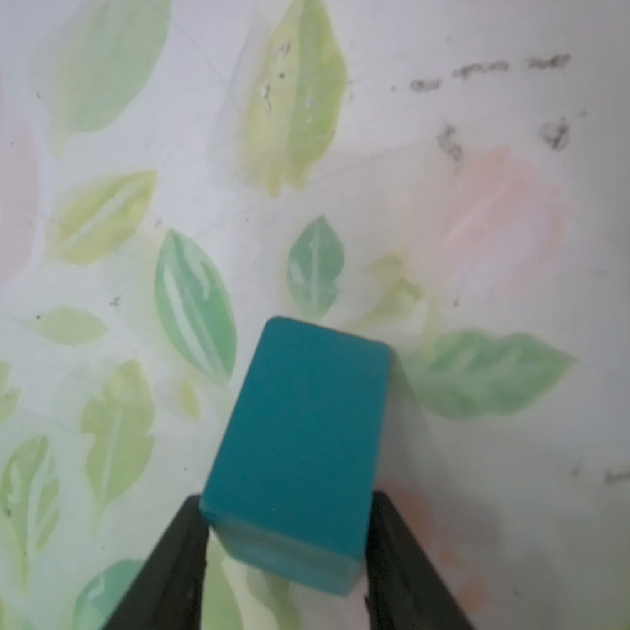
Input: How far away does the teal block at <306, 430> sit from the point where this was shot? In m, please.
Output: 0.086 metres
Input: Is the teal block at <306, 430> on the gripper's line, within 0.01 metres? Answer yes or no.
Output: no
